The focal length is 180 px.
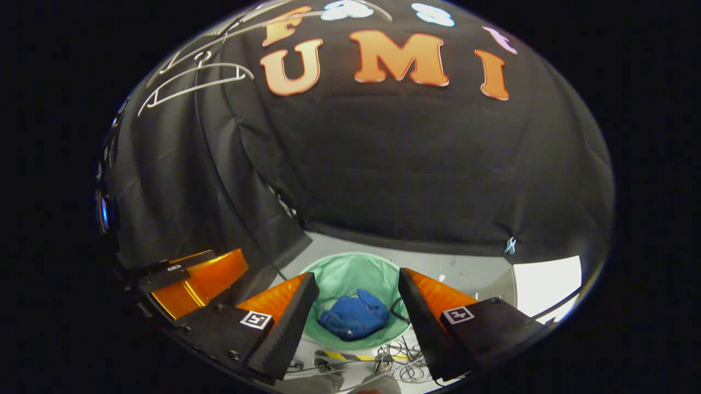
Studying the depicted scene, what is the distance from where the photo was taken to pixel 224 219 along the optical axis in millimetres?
702

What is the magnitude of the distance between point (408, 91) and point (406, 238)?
93.4 centimetres

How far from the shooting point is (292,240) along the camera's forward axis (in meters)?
1.20

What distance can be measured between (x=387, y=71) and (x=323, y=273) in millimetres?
903

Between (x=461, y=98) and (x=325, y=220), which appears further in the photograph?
(x=325, y=220)

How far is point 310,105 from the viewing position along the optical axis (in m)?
0.64

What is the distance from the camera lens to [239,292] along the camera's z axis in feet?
2.80

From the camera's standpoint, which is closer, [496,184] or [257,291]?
[496,184]

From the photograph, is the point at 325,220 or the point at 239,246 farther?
the point at 325,220

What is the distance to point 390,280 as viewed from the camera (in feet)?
1.88

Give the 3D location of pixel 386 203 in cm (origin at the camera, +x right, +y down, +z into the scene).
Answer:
(17.8, 1.8, 92.2)

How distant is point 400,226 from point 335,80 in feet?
3.03

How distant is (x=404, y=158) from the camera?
725 mm

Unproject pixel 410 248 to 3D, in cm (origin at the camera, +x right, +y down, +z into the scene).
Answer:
(38.3, 36.1, 108.5)

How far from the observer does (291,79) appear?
1.820 feet

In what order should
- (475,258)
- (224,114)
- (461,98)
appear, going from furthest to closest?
(475,258) > (224,114) > (461,98)

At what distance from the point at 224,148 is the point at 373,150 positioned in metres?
0.82

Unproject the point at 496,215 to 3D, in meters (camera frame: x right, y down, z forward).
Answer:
(0.847, 0.096, 0.771)

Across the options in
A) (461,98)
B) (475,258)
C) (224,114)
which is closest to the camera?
(461,98)

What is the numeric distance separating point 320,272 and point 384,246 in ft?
2.13

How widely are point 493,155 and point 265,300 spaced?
92.6 cm

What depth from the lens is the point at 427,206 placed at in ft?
2.84

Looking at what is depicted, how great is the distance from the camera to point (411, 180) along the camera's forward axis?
790mm
